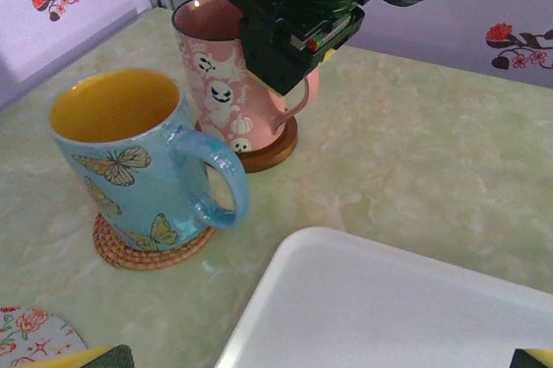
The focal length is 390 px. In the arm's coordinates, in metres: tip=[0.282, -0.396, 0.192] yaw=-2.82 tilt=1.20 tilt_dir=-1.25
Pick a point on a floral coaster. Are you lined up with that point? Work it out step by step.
Floral coaster: pixel (28, 336)
Spot straight below the gripper: below the picture
Offset right in the picture ~ -0.208 m
Offset up in the picture ~ 0.071 m
Picture right, in the arm's axes = (cos(yaw), sin(yaw)) = (cos(-2.82), sin(-2.82)) = (-0.949, -0.316)
Picture up, in the arm's axes = (-sin(yaw), cos(yaw)) = (0.316, -0.949)
Move = offset right * picture right + offset up * picture up = -0.208 * (-0.949, -0.316) + 0.071 * (0.316, -0.949) = (0.220, -0.002) m
Target = tip + move = (0.282, -0.396) + (0.220, -0.002) = (0.502, -0.398) m
Length of the move = sqrt(0.220**2 + (-0.002)**2) = 0.220 m
Lined up (within 0.02 m)? 0.220 >= 0.02, so no
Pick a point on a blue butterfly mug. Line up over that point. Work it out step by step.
Blue butterfly mug: pixel (128, 158)
Spot straight below the gripper: below the picture
Offset right in the picture ~ -0.116 m
Offset up in the picture ~ 0.138 m
Picture right, in the arm's axes = (cos(yaw), sin(yaw)) = (cos(-2.82), sin(-2.82)) = (-0.949, -0.316)
Picture up, in the arm's axes = (-sin(yaw), cos(yaw)) = (0.316, -0.949)
Move = offset right * picture right + offset up * picture up = -0.116 * (-0.949, -0.316) + 0.138 * (0.316, -0.949) = (0.154, -0.094) m
Target = tip + move = (0.282, -0.396) + (0.154, -0.094) = (0.436, -0.490) m
Length of the move = sqrt(0.154**2 + (-0.094)**2) = 0.180 m
Already lined up (within 0.02 m)? 0.180 >= 0.02, so no
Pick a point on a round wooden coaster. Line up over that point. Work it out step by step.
Round wooden coaster: pixel (274, 153)
Spot straight below the gripper: below the picture
Offset right in the picture ~ -0.047 m
Offset up in the picture ~ 0.256 m
Picture right, in the arm's axes = (cos(yaw), sin(yaw)) = (cos(-2.82), sin(-2.82)) = (-0.949, -0.316)
Picture up, in the arm's axes = (-sin(yaw), cos(yaw)) = (0.316, -0.949)
Move = offset right * picture right + offset up * picture up = -0.047 * (-0.949, -0.316) + 0.256 * (0.316, -0.949) = (0.125, -0.228) m
Target = tip + move = (0.282, -0.396) + (0.125, -0.228) = (0.407, -0.624) m
Length of the move = sqrt(0.125**2 + (-0.228)**2) = 0.260 m
Already lined up (within 0.02 m)? 0.260 >= 0.02, so no
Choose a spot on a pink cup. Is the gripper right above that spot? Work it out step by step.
Pink cup: pixel (234, 90)
Spot straight below the gripper: below the picture
Offset right in the picture ~ -0.072 m
Offset up in the picture ~ 0.249 m
Picture right, in the arm's axes = (cos(yaw), sin(yaw)) = (cos(-2.82), sin(-2.82)) = (-0.949, -0.316)
Picture up, in the arm's axes = (-sin(yaw), cos(yaw)) = (0.316, -0.949)
Move = offset right * picture right + offset up * picture up = -0.072 * (-0.949, -0.316) + 0.249 * (0.316, -0.949) = (0.147, -0.214) m
Target = tip + move = (0.282, -0.396) + (0.147, -0.214) = (0.429, -0.610) m
Length of the move = sqrt(0.147**2 + (-0.214)**2) = 0.260 m
Lined up (within 0.02 m)? 0.260 >= 0.02, so no
